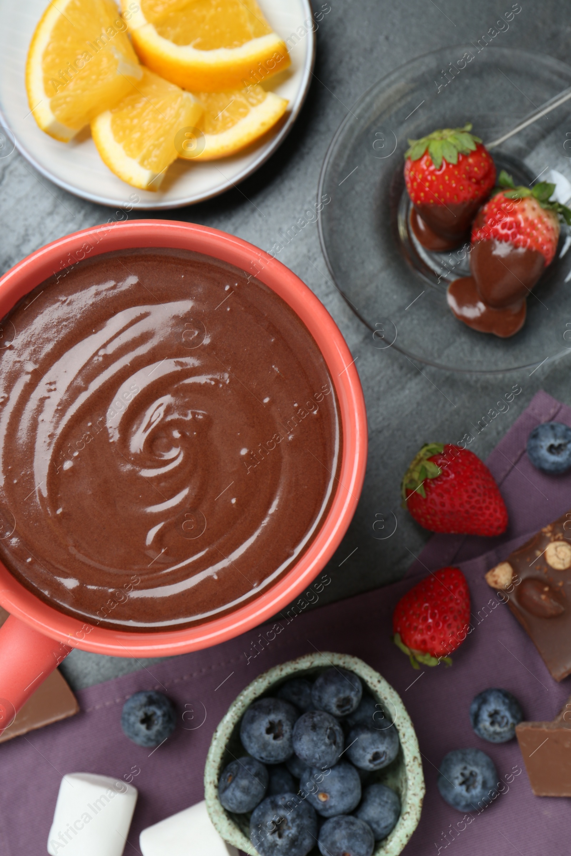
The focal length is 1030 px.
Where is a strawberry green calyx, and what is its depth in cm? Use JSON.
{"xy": [444, 144], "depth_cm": 29.5}
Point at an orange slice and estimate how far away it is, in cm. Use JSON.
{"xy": [145, 130], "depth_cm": 30.1}
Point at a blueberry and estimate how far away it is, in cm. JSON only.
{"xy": [269, 729], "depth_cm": 28.9}
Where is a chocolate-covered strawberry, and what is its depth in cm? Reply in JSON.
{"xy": [447, 184], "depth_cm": 29.4}
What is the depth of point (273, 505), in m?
0.24
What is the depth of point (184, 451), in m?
0.23
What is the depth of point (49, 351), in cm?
23.7
